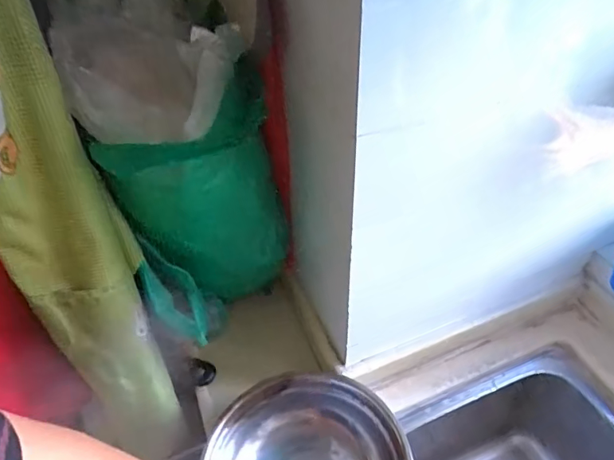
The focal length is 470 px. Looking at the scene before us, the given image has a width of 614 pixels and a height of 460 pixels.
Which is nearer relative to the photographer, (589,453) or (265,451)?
(265,451)

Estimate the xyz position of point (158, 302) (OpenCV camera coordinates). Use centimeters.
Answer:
(-17.1, 8.3, 55.4)

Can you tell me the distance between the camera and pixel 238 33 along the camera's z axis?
476 mm

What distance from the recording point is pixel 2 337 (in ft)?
1.72

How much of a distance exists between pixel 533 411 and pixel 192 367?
0.55m

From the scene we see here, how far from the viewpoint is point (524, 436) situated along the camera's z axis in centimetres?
74.5

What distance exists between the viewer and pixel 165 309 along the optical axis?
1.829ft

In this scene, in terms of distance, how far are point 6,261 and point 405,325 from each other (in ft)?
1.48

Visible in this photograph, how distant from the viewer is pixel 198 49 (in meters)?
0.48

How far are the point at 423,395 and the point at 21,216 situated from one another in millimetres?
510

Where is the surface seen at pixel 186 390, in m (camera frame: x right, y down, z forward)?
(-0.154, 0.208, 0.619)

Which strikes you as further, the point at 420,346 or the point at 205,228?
the point at 420,346

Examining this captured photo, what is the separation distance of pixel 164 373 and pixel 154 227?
0.19 m

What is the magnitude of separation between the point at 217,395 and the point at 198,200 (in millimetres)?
292

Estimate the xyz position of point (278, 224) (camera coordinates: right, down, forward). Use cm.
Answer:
(-3.6, -0.7, 61.2)

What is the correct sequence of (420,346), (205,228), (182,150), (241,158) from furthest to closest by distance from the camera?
(420,346) → (205,228) → (241,158) → (182,150)

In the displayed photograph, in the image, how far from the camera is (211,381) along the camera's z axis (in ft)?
2.03

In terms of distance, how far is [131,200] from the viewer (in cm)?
47.0

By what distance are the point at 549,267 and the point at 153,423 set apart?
579 millimetres

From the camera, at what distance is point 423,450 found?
29.50 inches

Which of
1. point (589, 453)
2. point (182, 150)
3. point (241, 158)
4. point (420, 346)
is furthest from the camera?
point (589, 453)

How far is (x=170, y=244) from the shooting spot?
548mm

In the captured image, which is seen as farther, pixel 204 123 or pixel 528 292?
pixel 528 292
